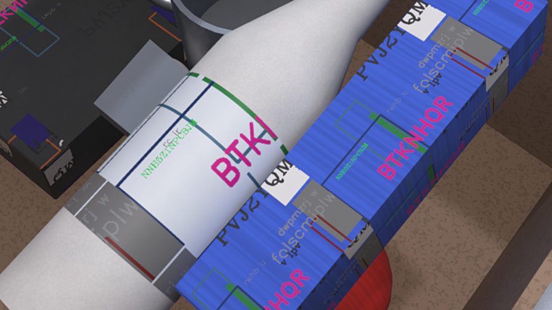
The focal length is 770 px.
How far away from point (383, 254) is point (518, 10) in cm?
13.5

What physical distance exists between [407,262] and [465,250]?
0.118 ft

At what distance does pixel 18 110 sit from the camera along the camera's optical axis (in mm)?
421

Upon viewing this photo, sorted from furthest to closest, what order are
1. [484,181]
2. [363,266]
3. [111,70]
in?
[484,181] > [111,70] > [363,266]

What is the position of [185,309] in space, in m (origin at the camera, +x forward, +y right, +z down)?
(0.419, -0.049, 0.084)

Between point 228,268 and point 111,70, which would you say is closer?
point 228,268

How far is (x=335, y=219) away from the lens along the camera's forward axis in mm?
291

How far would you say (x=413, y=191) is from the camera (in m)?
0.310

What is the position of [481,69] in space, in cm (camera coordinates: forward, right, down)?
(29.8, 8.0, -3.3)

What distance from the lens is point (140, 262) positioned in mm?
286

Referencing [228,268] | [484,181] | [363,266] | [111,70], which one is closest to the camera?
[228,268]

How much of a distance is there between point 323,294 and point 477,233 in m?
0.185

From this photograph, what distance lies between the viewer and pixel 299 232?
0.962 feet

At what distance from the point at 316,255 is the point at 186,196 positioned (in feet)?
0.178

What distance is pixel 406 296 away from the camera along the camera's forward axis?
0.432 metres

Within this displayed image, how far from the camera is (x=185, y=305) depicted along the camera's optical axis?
420 millimetres

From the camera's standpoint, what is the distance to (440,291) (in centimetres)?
43.5

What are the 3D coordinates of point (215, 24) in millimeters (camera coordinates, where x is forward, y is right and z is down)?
(449, -36, -76)

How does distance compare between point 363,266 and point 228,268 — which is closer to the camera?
point 228,268

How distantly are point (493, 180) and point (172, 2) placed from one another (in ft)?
0.742

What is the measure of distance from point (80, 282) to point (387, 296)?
0.157m

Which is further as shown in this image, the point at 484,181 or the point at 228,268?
the point at 484,181

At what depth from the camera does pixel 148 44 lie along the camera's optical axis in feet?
1.163
